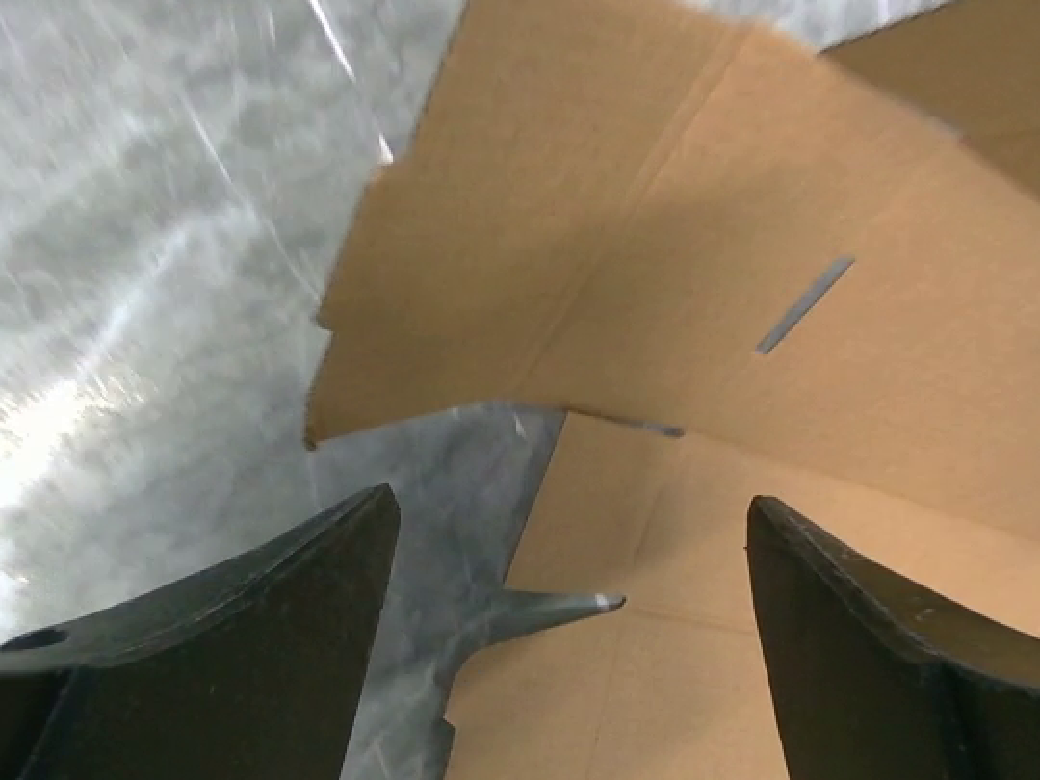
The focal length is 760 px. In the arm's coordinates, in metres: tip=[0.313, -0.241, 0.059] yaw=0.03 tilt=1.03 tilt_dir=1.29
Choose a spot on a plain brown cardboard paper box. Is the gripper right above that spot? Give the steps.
Plain brown cardboard paper box: pixel (632, 176)
Going straight down, the gripper lands at: (493, 502)
Error right in the picture ~ 0.001 m
Error up in the picture ~ 0.060 m
Picture right, in the arm's axes = (cos(yaw), sin(yaw)) = (cos(0.03), sin(0.03)) = (1.000, 0.030)
Picture up, in the arm's axes = (-sin(yaw), cos(yaw)) = (-0.030, 1.000)
Move = error right * picture right + error up * picture up = 0.001 * (1.000, 0.030) + 0.060 * (-0.030, 1.000) = (-0.001, 0.060) m
New position = tip + move = (0.313, -0.241) + (-0.001, 0.060) = (0.312, -0.181) m
Distance to move = sqrt((-0.001)**2 + 0.060**2) = 0.060 m
Lined up (within 0.02 m)? 0.060 >= 0.02, so no
